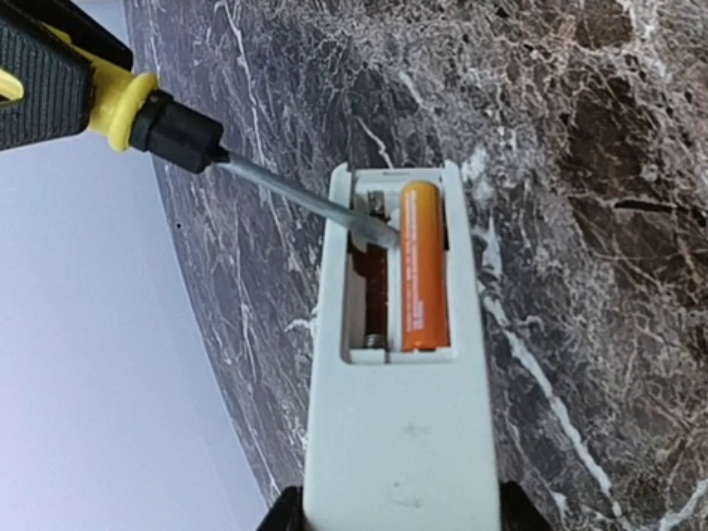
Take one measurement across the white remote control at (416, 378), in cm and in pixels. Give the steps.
Physical span: about 3.4 cm
Edges: (312, 378), (486, 378)
Span in the image = 486 - 312 = 174 px
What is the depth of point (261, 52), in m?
0.286
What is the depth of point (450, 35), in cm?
16.4
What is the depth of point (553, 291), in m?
0.152
